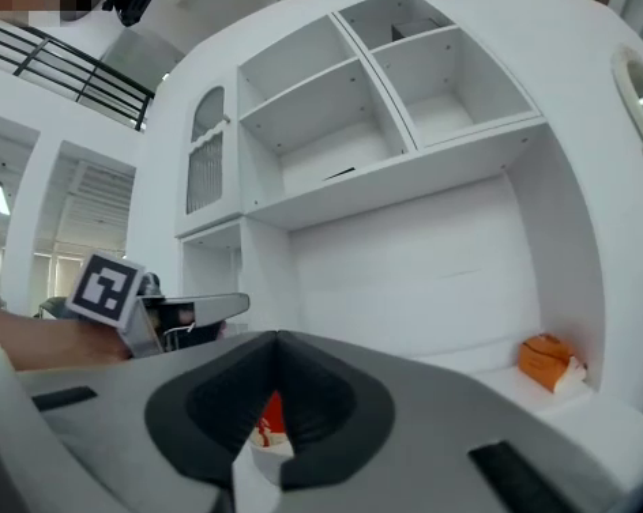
How much distance separates the camera from point (205, 70) (mm)? Tell me briefly.
=> Estimated at 1045 millimeters.
How much distance separates the camera from point (248, 233) (mm)? Tell me briefly.
=> Estimated at 469 millimeters.
How much distance separates the camera from point (376, 195) (mm)? Tell me briefly.
=> Estimated at 482 millimeters.
